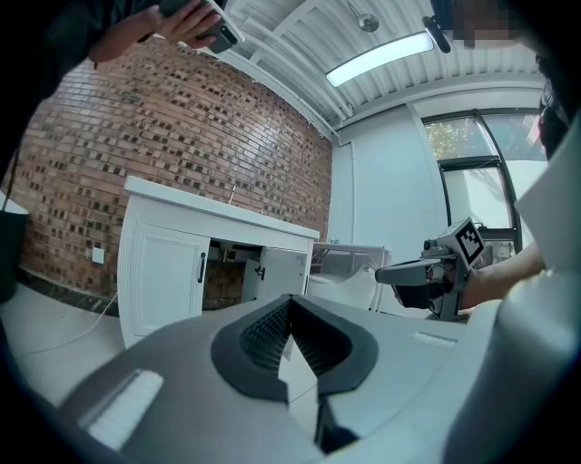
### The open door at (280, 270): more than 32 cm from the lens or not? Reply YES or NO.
YES

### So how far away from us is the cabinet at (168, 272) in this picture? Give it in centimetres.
Roughly 40.0 cm

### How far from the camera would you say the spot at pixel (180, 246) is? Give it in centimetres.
Roughly 43.4 cm

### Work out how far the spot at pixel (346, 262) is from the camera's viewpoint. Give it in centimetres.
Roughly 157.0 cm

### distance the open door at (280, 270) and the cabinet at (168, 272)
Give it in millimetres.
Roughly 443 mm

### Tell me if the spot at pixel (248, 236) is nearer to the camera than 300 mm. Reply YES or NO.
NO

